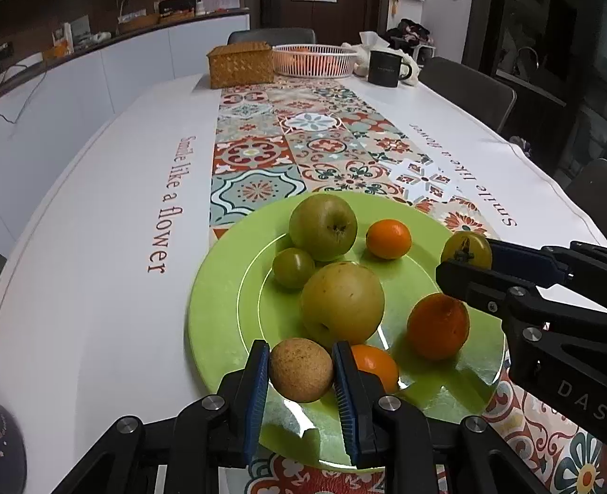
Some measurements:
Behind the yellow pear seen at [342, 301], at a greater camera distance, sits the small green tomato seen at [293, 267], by 42 mm.
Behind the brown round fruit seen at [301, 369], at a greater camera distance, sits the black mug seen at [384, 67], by 535 mm.
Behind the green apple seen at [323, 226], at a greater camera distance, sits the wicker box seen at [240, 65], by 395 mm.
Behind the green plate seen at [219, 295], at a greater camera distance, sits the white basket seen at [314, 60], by 453 mm.
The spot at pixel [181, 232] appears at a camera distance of 251 mm.
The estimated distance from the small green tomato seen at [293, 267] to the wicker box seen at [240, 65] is 621 mm.
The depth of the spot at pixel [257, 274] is 203 mm.
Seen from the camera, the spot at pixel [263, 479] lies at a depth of 117 mm.
